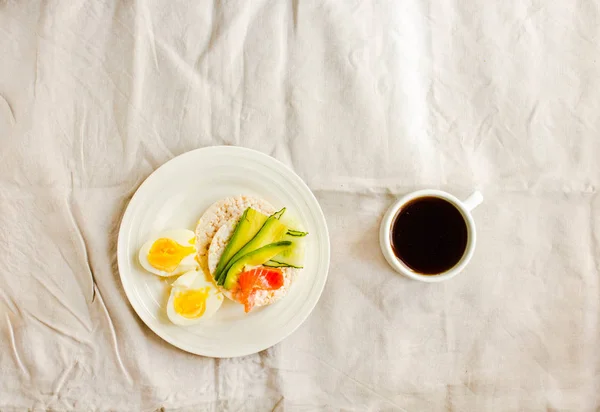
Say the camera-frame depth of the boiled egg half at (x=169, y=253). Roughly 83.3 cm.
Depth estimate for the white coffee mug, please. Roughly 84.7 cm.
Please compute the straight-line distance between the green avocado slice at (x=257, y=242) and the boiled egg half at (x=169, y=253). Roughly 8.5 cm.
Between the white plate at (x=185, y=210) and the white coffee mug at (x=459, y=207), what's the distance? Roughly 27.0 cm.
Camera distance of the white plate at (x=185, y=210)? Roughly 85.9 cm.
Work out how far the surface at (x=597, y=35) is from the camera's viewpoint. Roughly 91.6 cm.
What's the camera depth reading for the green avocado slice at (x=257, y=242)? Roughly 83.7 cm.
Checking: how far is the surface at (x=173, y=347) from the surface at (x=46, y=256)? Roughly 15.6 cm.
